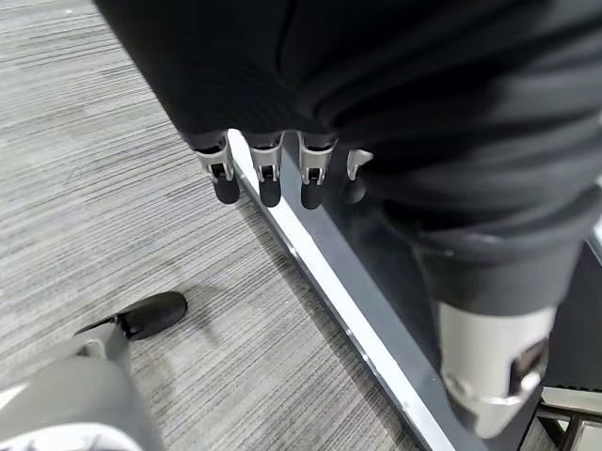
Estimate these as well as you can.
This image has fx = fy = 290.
Query: From pixel (x=76, y=204), how far is pixel (x=66, y=69)? [centimeters] Roughly is fine.
Result: 31
Query: How long would a straight line from pixel (x=354, y=293) to pixel (x=58, y=177) be? [centimeters] Roughly is fine.
Result: 61
Query: is pixel (x=66, y=69) nearer to camera compared to pixel (x=39, y=293)
Answer yes or no.
Result: No
Query: I need the actual distance from pixel (x=53, y=307) to pixel (x=39, y=293), not the on-screen one. [centimeters] Roughly is fine.
Result: 3
Query: What's the depth of pixel (x=354, y=293) in this frame? [centimeters] Roughly is fine.
Result: 55
Query: i need the depth for pixel (x=53, y=307)
[centimeters] Roughly is fine.
Result: 51
Query: Depth estimate for pixel (x=76, y=204), please. [centimeters] Roughly is fine.
Result: 56
Query: Compute the depth of pixel (x=58, y=177) in camera coordinates. [centimeters] Roughly is fine.
Result: 56
